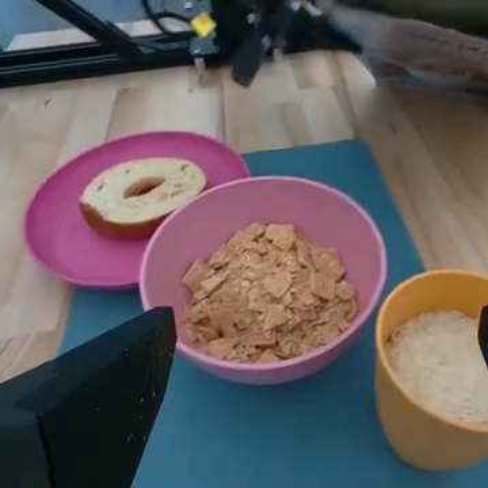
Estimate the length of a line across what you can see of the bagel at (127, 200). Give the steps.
Actual size ≈ 10.1 cm
Opposite edges: (95, 228), (179, 159)
Size in the image = sqrt((179 - 95)^2 + (228 - 159)^2) = 109 px
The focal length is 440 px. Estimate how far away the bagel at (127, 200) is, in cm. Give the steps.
Depth = focal length * actual size / size in the image = 440 * 10.1 / 109 = 40.8 cm
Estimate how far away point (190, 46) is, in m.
0.597
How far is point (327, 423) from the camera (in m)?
0.271
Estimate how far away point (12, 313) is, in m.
0.342
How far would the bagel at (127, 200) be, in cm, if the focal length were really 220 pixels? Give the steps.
Depth = focal length * actual size / size in the image = 220 * 10.1 / 109 = 20.4 cm
